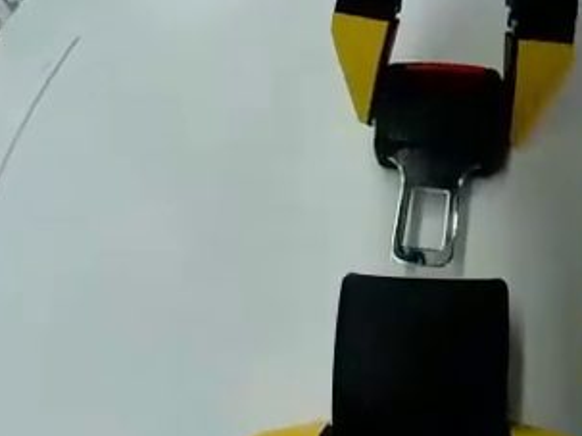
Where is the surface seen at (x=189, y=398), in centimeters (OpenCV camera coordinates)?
(-4.6, 7.2, 15.6)

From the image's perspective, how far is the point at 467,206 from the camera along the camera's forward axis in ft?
0.495

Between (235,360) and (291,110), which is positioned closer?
(235,360)

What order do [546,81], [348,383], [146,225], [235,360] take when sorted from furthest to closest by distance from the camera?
[146,225] > [235,360] > [546,81] > [348,383]

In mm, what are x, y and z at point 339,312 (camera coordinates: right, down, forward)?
(13, 27, 116)

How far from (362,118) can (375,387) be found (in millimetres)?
113

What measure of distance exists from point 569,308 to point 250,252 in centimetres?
12.9

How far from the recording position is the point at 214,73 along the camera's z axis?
239 millimetres

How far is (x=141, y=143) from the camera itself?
233 millimetres

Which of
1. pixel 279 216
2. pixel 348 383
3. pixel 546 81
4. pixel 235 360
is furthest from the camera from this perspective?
pixel 279 216

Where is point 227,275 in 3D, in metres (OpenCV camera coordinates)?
(-0.028, 0.024, 0.174)

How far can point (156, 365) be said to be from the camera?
0.168 meters

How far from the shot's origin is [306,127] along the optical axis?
0.639 feet

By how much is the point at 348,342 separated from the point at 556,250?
8.9cm

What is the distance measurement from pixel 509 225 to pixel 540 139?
4.6 cm

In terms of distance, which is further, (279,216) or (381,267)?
(279,216)

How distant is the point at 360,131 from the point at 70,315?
180 mm

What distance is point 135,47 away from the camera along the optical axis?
11.58 inches

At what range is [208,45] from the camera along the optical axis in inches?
10.11

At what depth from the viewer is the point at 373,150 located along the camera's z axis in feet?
0.580

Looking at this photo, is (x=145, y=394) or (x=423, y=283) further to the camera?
(x=145, y=394)

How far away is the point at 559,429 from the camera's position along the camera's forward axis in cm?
10.4

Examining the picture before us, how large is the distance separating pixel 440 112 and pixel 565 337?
10.0 centimetres
